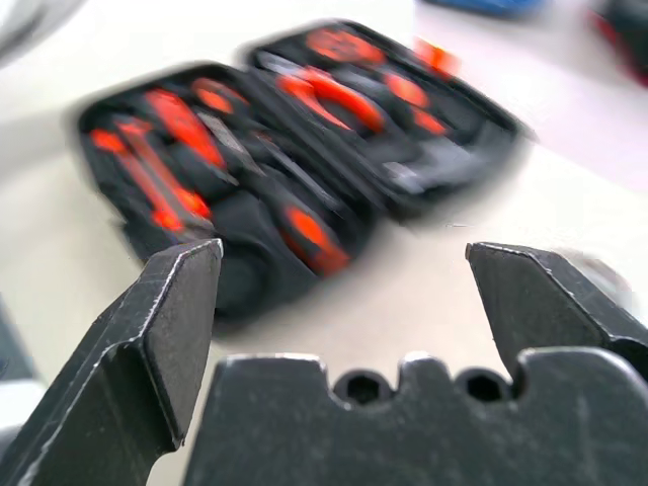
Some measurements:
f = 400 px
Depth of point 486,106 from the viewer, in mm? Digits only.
311
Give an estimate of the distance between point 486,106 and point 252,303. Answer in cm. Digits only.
23.6
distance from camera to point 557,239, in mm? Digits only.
252
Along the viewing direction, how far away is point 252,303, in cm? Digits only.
21.6
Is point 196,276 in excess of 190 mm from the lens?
no
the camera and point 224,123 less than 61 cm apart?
yes
